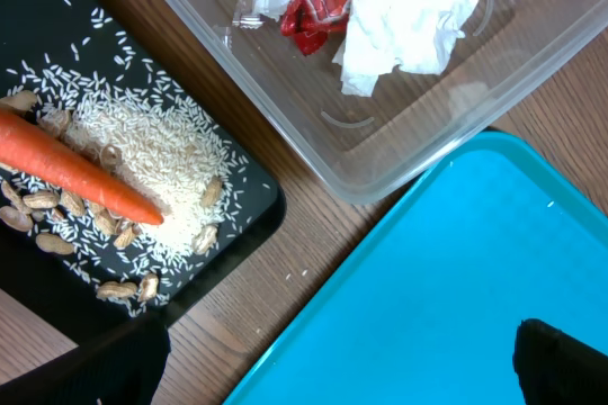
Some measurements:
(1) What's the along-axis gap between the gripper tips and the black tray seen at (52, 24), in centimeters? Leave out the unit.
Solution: 19.2
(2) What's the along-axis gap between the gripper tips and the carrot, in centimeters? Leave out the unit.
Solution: 14.7
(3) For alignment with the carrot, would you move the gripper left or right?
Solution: left
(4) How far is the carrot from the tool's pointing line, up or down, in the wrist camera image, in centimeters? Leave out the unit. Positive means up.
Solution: +0.6
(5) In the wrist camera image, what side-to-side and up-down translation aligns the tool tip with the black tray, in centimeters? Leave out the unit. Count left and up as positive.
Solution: (+18.9, +7.3)
